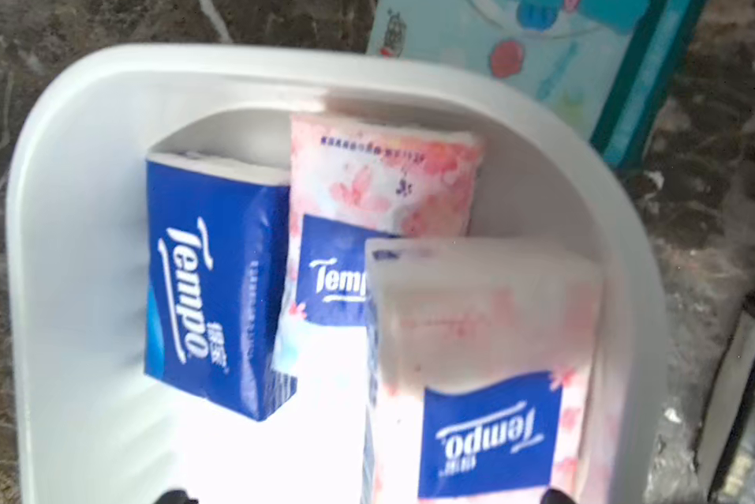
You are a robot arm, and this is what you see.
From the camera's view, which of the two is not the leftmost: the blue pocket tissue pack near (218, 204) or the pink-and-white pack near (376, 178)?
The pink-and-white pack.
Between the blue pocket tissue pack near (218, 204) and the image centre, which has the larger pixel x-coordinate, the centre or the object?
The centre.
